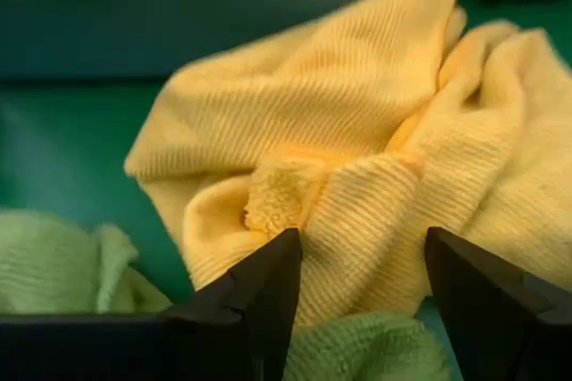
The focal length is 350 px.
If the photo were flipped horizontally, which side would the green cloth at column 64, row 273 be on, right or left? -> right
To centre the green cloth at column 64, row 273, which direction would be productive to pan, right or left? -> left
